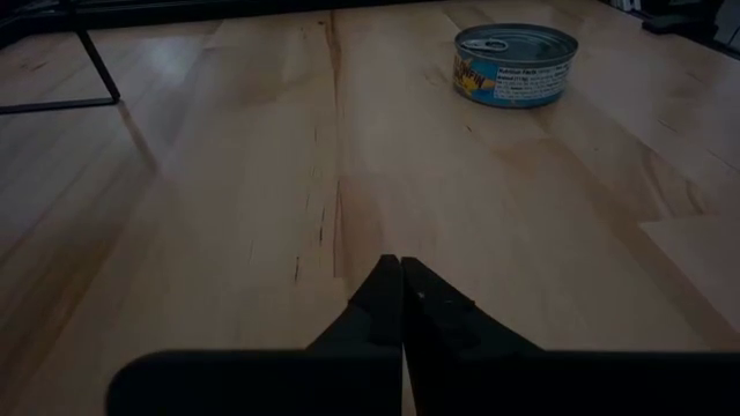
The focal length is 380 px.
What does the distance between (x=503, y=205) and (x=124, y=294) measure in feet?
0.59

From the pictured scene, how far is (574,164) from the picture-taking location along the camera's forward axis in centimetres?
21.2

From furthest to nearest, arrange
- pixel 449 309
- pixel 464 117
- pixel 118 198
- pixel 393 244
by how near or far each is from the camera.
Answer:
pixel 464 117
pixel 118 198
pixel 393 244
pixel 449 309

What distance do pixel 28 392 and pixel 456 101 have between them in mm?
275

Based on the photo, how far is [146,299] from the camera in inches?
6.15

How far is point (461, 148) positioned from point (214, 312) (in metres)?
0.16

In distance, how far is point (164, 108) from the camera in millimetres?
293

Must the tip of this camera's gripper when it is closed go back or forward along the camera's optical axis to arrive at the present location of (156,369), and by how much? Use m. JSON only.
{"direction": "back", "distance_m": 0.075}

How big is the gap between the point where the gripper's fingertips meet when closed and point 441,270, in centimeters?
5.4

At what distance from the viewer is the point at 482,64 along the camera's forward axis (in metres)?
0.25

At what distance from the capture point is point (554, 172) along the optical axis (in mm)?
207

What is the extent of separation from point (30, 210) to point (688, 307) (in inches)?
12.52

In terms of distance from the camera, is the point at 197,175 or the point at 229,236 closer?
the point at 229,236

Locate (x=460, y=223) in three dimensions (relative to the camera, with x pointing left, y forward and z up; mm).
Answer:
(-43, 181, -6)

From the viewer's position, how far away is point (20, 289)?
164mm

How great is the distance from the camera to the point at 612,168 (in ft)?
0.68

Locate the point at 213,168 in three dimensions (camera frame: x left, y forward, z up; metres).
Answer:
(0.097, 0.227, 0.027)

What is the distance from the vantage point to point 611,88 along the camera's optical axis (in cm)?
28.0

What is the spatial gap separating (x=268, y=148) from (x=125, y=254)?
0.10 metres

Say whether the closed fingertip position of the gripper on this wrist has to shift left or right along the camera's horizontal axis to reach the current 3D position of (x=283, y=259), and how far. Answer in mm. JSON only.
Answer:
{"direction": "left", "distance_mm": 50}

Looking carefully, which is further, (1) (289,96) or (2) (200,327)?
(1) (289,96)

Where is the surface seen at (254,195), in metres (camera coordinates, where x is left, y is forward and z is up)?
(0.064, 0.205, 0.009)

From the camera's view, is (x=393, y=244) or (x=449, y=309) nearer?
(x=449, y=309)

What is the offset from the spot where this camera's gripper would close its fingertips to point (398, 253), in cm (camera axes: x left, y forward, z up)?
(-0.1, 5.9, 0.0)

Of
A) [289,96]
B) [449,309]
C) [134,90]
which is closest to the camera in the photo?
[449,309]

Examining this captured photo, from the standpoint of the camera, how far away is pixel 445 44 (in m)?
0.37
